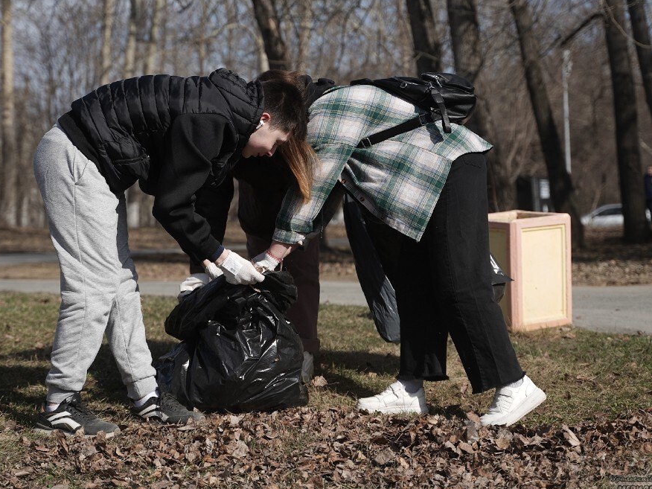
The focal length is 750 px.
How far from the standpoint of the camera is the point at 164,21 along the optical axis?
53.9ft

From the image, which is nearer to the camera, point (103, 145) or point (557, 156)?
point (103, 145)

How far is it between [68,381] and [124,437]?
0.36m

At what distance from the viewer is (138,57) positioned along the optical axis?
61.6ft

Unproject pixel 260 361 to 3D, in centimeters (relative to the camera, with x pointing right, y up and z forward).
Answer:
(-32, -57, 363)

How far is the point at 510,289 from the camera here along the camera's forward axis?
5.41 metres

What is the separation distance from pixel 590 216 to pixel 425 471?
78.2ft

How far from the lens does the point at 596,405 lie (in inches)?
148

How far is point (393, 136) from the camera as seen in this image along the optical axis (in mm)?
3362

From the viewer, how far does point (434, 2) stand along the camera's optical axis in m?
15.5

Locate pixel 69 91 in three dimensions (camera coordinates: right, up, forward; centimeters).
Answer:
(-858, 511, 2491)

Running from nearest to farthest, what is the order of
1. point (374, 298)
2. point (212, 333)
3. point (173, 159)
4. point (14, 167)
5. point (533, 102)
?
point (173, 159) < point (212, 333) < point (374, 298) < point (533, 102) < point (14, 167)

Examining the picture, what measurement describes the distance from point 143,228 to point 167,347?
69.3ft

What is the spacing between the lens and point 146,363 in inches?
139

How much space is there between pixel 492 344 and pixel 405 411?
613 mm

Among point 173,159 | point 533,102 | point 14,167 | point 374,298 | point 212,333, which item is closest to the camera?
point 173,159

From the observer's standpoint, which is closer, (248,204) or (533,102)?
(248,204)

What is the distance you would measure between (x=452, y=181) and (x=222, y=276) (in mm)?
1170

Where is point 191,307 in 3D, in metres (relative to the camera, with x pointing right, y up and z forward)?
(-0.66, -0.31, 3.69)

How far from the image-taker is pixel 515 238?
17.4 feet

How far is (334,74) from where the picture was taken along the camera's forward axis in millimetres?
14977

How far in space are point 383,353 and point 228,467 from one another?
7.20 ft
